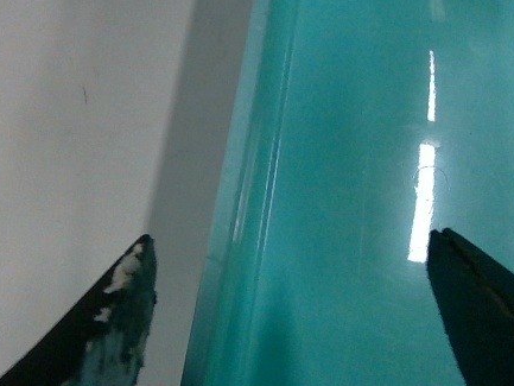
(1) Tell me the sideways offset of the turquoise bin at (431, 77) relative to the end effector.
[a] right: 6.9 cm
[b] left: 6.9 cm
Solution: [a] right: 6.9 cm
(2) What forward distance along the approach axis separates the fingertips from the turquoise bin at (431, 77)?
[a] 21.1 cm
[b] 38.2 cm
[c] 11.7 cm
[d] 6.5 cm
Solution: [c] 11.7 cm
